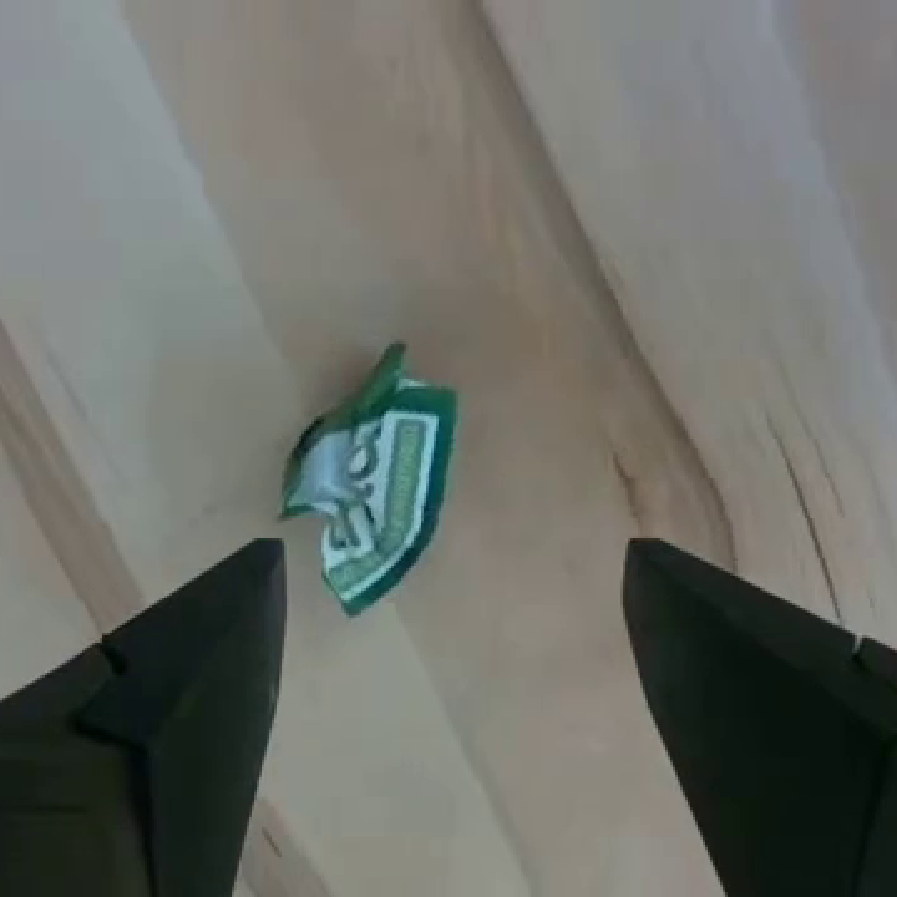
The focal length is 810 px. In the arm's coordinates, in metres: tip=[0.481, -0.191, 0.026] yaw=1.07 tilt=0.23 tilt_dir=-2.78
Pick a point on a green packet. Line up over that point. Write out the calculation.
Green packet: pixel (370, 459)
Where the gripper would land: (488, 519)
Gap right in the picture ≈ -0.017 m
Gap up in the picture ≈ 0.013 m
Picture right, in the arm's axes = (cos(yaw), sin(yaw)) = (cos(1.07), sin(1.07)) = (0.480, 0.877)
Picture up, in the arm's axes = (-sin(yaw), cos(yaw)) = (-0.877, 0.480)
Move = gap right · picture right + gap up · picture up = -0.017 · (0.480, 0.877) + 0.013 · (-0.877, 0.480) = (-0.020, -0.009) m
New position = tip + move = (0.481, -0.191) + (-0.020, -0.009) = (0.461, -0.200) m
Distance to move = √((-0.020)² + (-0.009)²) = 0.022 m
Lined up to begin with (within 0.02 m)? 0.022 ≥ 0.02, so no
